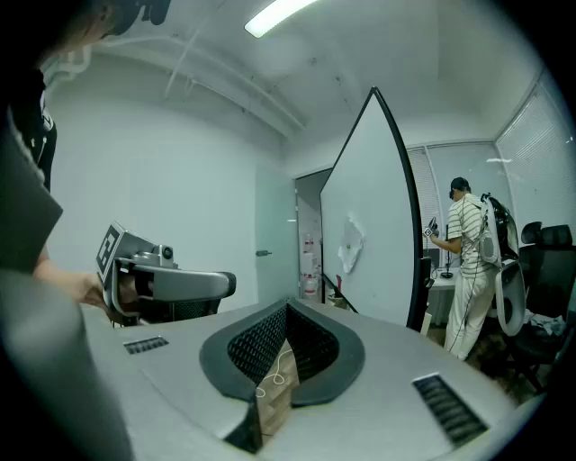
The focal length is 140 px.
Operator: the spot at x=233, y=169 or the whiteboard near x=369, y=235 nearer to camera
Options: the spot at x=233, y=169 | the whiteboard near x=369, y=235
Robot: the whiteboard near x=369, y=235
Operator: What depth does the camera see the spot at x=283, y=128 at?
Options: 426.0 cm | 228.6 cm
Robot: 228.6 cm
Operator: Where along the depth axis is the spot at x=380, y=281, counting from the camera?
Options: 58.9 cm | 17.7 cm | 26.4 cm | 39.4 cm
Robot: 39.4 cm
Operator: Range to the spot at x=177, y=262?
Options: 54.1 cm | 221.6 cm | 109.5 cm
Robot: 109.5 cm
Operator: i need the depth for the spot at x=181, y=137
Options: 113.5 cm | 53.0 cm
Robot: 113.5 cm
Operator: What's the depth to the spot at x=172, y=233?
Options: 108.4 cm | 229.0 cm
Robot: 108.4 cm
